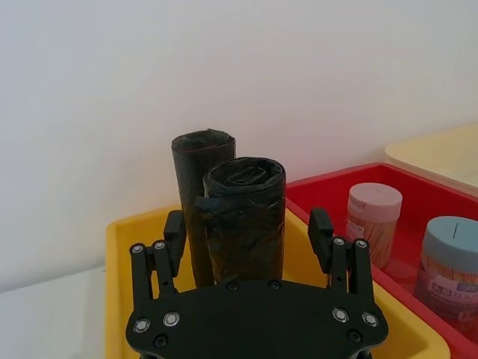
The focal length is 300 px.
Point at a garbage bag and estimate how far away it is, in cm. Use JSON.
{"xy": [243, 206], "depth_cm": 14.2}
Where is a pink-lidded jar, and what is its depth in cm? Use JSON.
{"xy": [374, 206], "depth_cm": 27.2}
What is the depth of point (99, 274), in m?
0.327
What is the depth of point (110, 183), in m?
0.305
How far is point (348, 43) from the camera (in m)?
0.361
